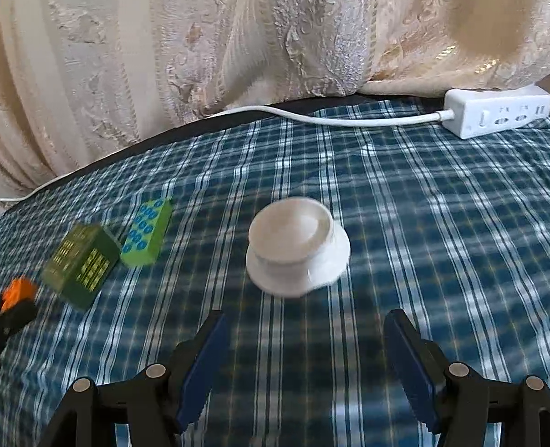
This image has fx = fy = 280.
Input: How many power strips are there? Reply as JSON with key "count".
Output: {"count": 1}
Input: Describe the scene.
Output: A round white object sits in the middle of a table covered with a dark blue-green plaid cloth. Green block-like items and a bit of something orange are on the left, and a white power strip with a cord is at the back right. A pale patterned curtain hangs behind the table.
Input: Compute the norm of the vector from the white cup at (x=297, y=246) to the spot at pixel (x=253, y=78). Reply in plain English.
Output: Approximately 0.247 m.
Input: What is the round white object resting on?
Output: The round white object is on a plaid cloth.
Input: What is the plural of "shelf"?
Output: Shelves
